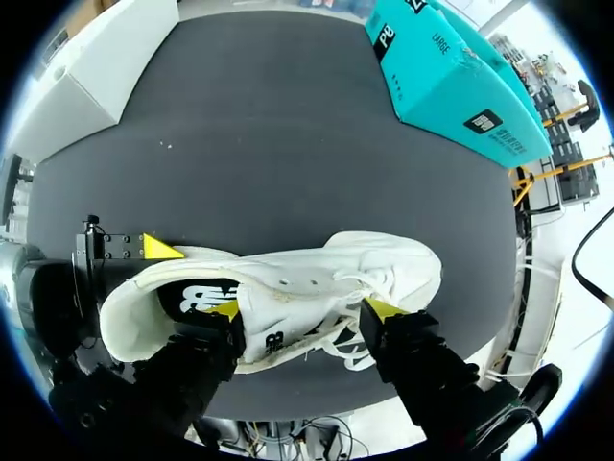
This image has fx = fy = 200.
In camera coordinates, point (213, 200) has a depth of 7.4 inches.
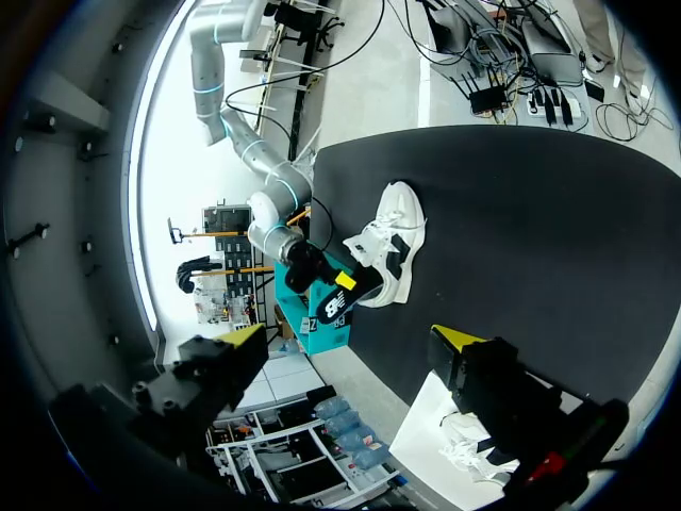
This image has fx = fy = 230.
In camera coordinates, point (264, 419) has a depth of 84.9 inches.
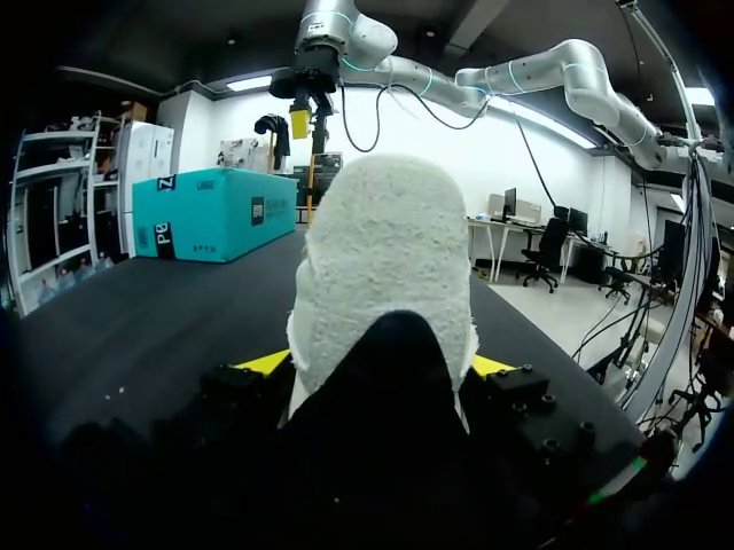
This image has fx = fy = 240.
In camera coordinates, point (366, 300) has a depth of 3.1 inches.
